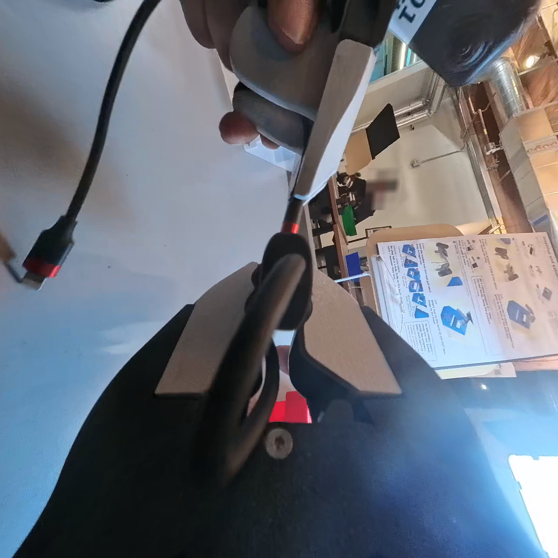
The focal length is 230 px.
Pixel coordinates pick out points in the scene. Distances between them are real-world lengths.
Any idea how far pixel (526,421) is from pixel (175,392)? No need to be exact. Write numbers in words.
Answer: Seventy-three centimetres.
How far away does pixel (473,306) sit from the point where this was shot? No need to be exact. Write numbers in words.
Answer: Fifty-two centimetres.
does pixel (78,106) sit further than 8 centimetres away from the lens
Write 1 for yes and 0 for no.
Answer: 1
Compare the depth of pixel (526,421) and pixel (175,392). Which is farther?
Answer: Pixel (526,421).
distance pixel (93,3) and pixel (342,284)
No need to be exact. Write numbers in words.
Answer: One hundred sixty-four centimetres.
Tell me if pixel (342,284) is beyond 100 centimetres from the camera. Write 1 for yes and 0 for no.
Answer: 1
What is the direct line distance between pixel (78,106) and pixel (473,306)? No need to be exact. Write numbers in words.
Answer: Sixty-eight centimetres.
